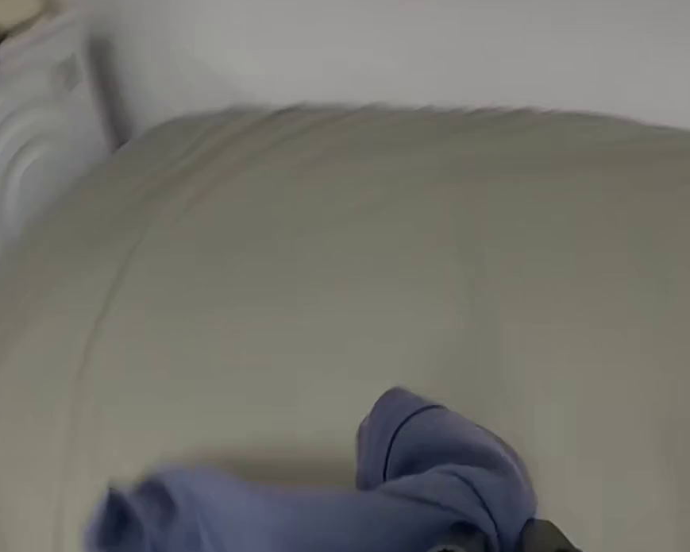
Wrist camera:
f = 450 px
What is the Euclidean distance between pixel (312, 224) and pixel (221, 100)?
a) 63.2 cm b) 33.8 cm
a) 63.2 cm
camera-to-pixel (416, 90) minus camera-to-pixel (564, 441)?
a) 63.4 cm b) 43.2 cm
a) 63.4 cm
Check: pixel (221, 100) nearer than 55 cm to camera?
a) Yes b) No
b) No
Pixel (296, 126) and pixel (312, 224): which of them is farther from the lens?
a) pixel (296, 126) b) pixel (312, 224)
a) pixel (296, 126)
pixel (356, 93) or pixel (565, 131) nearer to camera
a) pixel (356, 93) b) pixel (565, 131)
b) pixel (565, 131)
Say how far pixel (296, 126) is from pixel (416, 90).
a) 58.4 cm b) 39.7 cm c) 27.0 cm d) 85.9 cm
c) 27.0 cm
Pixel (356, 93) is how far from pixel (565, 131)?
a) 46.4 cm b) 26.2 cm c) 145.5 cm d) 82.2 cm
a) 46.4 cm
